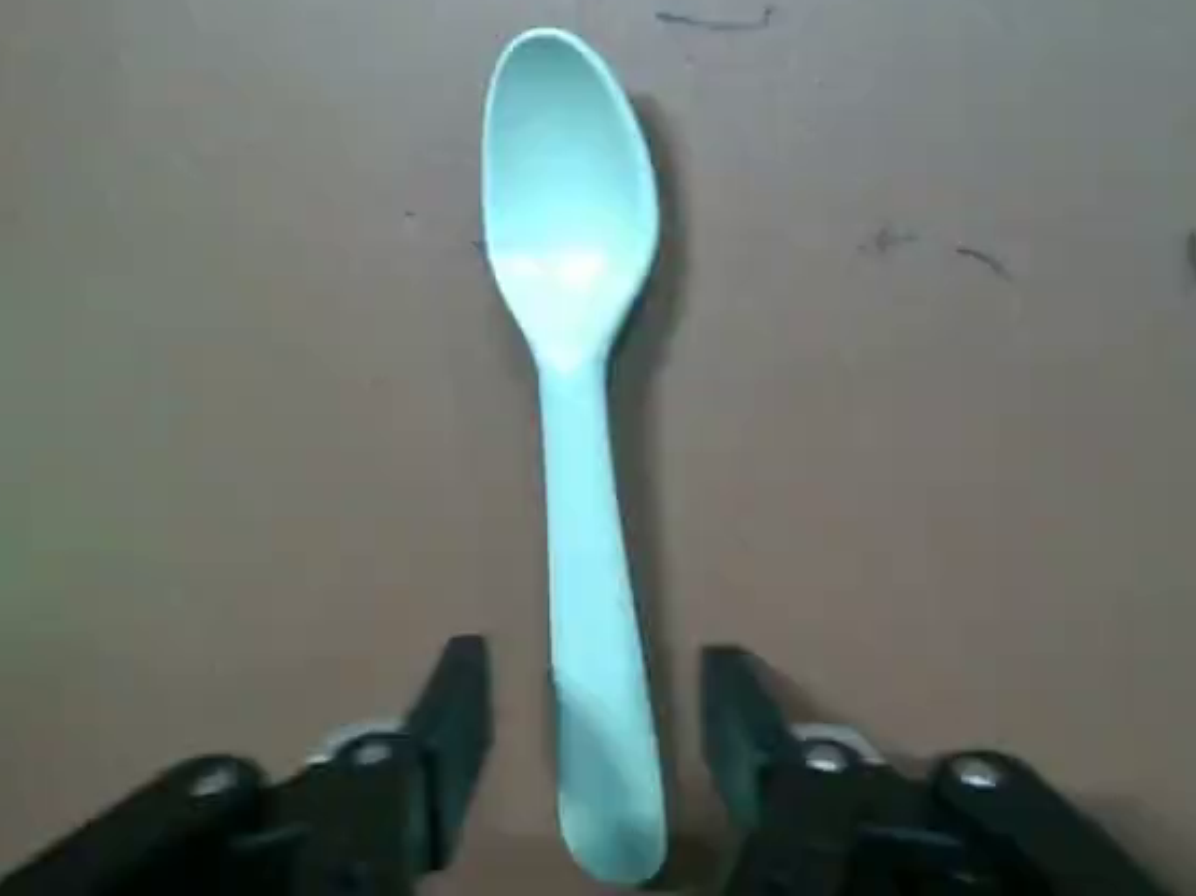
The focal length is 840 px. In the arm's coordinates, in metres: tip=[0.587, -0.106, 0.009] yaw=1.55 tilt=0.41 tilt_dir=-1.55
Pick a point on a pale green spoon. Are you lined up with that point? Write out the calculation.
Pale green spoon: pixel (574, 403)
Spot straight below the gripper: (607, 674)
Gap right in the image ≈ -0.002 m
Gap up in the image ≈ 0.052 m
Image right, in the arm's axes = (cos(yaw), sin(yaw)) = (cos(1.55), sin(1.55)) = (0.021, 1.000)
Image up, in the arm's axes = (-sin(yaw), cos(yaw)) = (-1.000, 0.021)
Move = gap right × image right + gap up × image up = -0.002 × (0.021, 1.000) + 0.052 × (-1.000, 0.021) = (-0.052, -0.001) m
New position = tip + move = (0.587, -0.106) + (-0.052, -0.001) = (0.535, -0.107) m
Distance to move = √((-0.052)² + (-0.001)²) = 0.052 m
Lined up (within 0.02 m)? 0.052 ≥ 0.02, so no
